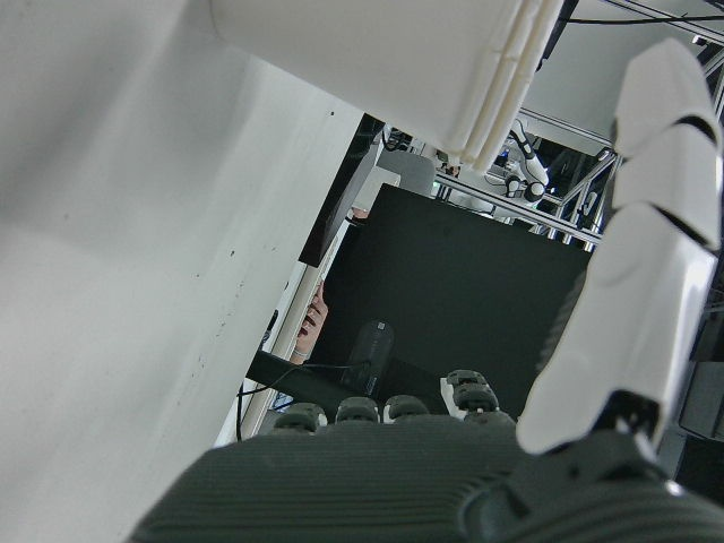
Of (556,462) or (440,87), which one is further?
(440,87)

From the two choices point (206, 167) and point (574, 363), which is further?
point (206, 167)

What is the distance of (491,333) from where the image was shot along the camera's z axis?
0.626 metres

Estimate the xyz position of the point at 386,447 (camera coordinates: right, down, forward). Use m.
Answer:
(0.004, 0.031, 0.093)

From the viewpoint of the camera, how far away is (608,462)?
0.239ft

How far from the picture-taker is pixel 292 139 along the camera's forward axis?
0.336m

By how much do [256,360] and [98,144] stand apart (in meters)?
0.420

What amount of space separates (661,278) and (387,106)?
0.134m

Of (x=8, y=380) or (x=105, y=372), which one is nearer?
(x=8, y=380)

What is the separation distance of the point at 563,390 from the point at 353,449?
3.7 cm

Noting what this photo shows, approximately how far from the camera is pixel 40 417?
7.47 inches

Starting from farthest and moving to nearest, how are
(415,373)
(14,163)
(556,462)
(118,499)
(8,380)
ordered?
(415,373) > (118,499) > (8,380) > (14,163) > (556,462)

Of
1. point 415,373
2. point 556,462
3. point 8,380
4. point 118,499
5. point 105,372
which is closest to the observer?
point 556,462

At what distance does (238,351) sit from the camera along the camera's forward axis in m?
0.408

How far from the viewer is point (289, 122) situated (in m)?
0.317

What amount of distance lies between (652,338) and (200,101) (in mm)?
190

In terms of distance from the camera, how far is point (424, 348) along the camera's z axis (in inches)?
25.01

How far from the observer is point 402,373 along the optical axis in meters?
0.635

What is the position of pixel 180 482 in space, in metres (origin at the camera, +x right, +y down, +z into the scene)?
(-0.031, 0.035, 0.089)

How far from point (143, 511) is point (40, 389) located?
19.6cm

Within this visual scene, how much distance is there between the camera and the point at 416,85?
178 millimetres

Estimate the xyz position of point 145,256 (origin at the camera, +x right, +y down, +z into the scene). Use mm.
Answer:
(-90, -8, 218)

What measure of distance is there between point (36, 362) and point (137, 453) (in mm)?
136
